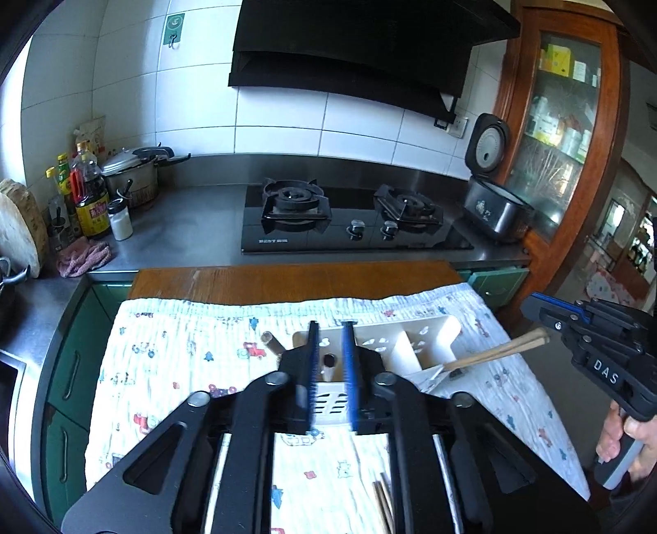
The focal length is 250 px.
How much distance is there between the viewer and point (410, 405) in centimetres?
6.5

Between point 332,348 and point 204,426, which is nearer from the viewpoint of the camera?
point 204,426

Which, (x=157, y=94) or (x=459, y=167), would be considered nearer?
(x=157, y=94)

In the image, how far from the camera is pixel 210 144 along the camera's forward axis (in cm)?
79.4

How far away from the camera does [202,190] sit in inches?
32.29

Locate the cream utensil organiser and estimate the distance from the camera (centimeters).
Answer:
(448,329), 28.3 centimeters

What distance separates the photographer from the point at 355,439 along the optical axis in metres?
0.272

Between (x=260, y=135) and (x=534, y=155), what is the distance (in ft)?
4.010

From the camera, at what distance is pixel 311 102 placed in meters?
0.794

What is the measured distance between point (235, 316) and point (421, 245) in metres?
0.571

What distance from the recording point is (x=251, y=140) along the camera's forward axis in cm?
83.2

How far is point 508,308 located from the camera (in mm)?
985

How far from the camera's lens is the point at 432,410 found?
67 millimetres

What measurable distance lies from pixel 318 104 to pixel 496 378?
98.7 cm

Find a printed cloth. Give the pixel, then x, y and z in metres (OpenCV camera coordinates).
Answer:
(185, 370), at (-0.216, 0.155, 0.307)

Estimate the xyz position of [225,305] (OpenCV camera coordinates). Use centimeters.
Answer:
(-19.0, 7.2, 42.4)

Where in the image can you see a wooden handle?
[271,343]

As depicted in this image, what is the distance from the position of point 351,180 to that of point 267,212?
0.456 metres

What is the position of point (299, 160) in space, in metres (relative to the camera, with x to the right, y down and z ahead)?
(-0.122, -0.401, 0.910)

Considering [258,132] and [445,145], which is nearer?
[258,132]
